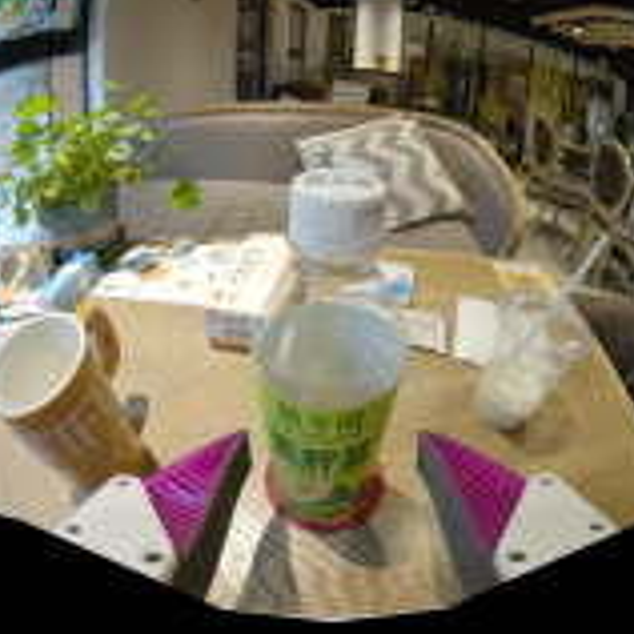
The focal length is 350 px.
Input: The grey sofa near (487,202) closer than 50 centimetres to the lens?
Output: no
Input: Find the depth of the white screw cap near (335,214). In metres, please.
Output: About 0.09 metres from the camera.
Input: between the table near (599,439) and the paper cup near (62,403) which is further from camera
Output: The table lies farther out.
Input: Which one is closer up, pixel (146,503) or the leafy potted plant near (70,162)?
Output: Pixel (146,503) is in front.
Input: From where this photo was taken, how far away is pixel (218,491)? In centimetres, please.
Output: Maybe 10 centimetres.
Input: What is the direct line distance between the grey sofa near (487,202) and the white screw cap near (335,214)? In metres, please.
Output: Around 1.12 metres.
